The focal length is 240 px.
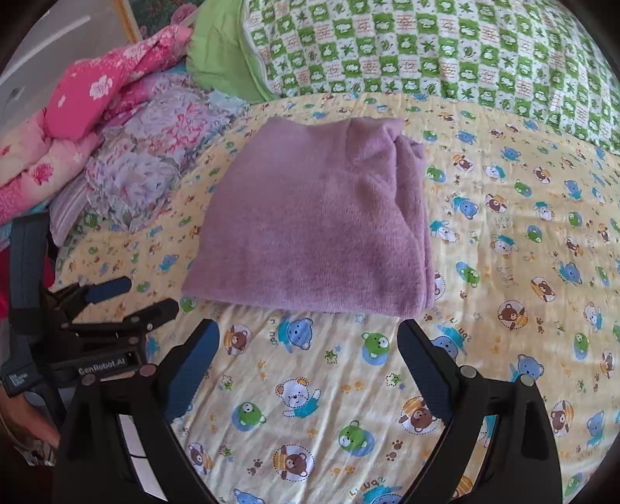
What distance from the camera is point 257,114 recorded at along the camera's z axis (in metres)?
0.504

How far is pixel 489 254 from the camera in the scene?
198mm

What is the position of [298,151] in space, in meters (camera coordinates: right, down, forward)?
(-0.013, -0.135, 0.287)

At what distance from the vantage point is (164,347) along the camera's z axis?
0.212m

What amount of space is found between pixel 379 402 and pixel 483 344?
0.099m

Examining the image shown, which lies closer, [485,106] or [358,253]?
[358,253]

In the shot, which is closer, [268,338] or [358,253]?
[358,253]

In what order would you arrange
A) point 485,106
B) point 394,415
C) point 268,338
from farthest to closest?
point 485,106 > point 268,338 > point 394,415

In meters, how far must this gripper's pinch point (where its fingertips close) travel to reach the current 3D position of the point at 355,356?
0.071

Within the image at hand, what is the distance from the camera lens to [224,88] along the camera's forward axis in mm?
528

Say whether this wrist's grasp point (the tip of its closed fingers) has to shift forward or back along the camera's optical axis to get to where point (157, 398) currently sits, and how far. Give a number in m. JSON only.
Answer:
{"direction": "back", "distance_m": 0.072}

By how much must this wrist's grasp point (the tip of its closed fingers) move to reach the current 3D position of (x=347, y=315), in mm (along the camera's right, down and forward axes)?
(32, 13, 69)

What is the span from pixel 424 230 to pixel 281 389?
18.0cm

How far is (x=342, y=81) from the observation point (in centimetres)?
41.0

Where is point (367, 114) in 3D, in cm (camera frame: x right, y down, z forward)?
(10.6, -25.3, 36.3)

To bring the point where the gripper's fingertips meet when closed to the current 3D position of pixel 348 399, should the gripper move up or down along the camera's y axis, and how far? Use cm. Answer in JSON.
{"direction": "down", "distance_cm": 6.9}

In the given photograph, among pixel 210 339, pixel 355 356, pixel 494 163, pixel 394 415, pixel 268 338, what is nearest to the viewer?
pixel 210 339

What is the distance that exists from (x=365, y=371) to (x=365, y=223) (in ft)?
0.368

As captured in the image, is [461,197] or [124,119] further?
[124,119]

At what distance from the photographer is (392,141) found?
0.226 metres

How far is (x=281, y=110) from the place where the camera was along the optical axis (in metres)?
0.468

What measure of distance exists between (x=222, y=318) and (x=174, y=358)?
0.154 meters

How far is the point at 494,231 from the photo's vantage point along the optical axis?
0.211 meters

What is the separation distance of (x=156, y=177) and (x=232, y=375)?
457 mm

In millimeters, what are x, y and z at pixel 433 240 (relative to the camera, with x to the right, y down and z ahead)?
(129, -17, 221)

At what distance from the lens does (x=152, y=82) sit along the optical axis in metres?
0.426

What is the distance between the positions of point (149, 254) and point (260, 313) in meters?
0.249
